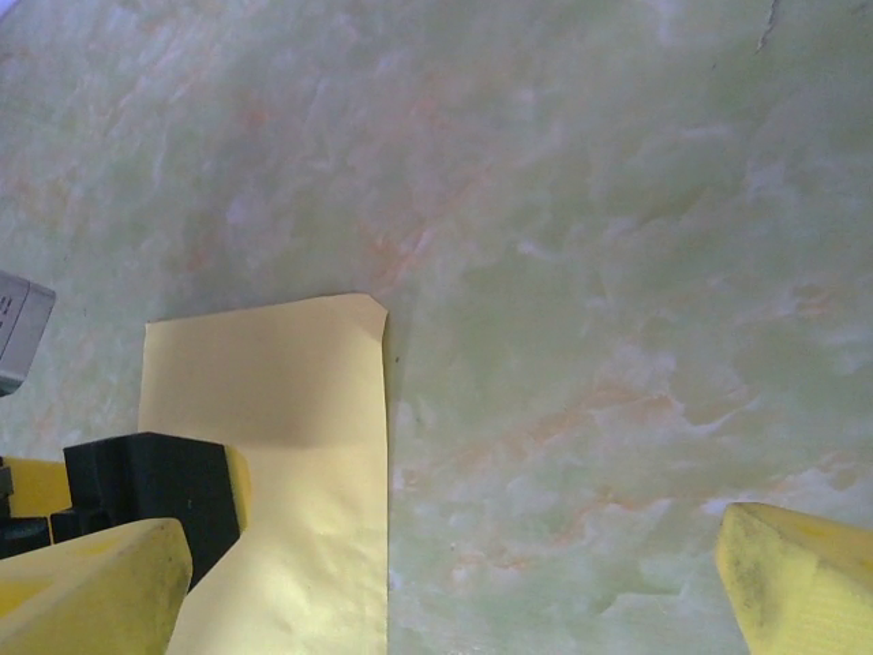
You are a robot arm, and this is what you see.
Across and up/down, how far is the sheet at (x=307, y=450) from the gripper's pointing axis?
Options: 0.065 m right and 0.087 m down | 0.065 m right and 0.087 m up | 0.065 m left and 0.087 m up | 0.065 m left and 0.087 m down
0.065 m left and 0.087 m down
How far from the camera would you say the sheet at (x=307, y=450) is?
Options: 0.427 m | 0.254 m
0.254 m
